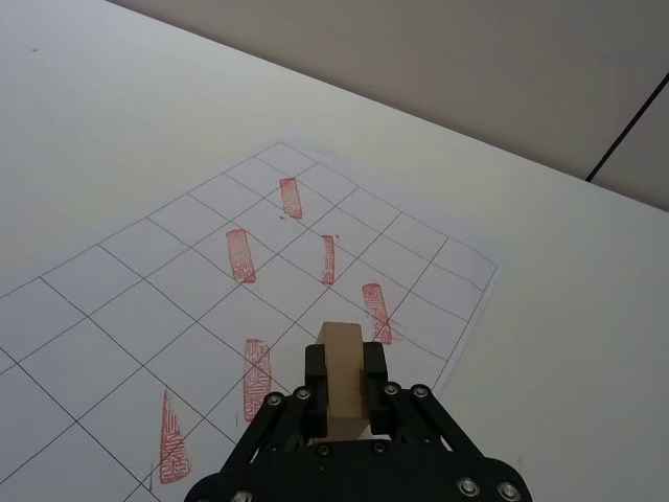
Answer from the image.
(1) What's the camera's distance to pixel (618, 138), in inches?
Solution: 14.6 in
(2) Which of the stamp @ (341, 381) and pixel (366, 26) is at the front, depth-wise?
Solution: The stamp @ (341, 381)
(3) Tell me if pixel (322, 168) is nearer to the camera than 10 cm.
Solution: No
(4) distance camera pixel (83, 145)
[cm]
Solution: 28.0 cm
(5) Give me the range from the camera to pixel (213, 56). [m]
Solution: 0.398 m
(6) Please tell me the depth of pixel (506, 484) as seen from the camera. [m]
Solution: 0.102 m
